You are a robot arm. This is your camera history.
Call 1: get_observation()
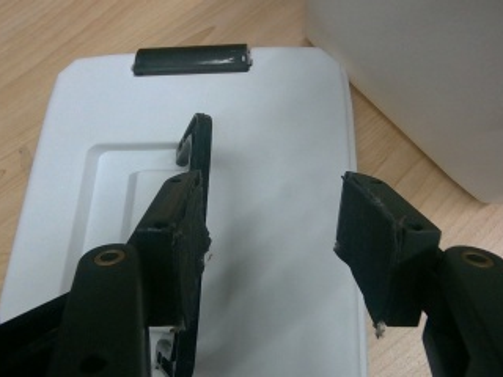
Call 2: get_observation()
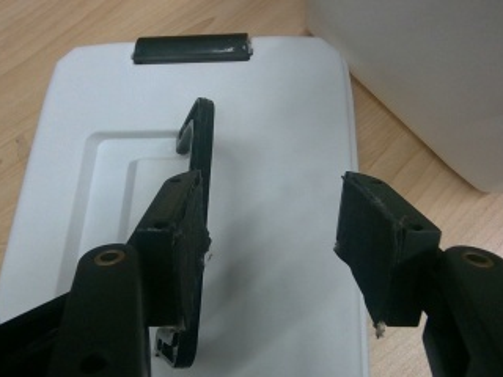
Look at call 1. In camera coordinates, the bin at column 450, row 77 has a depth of 0.141m.
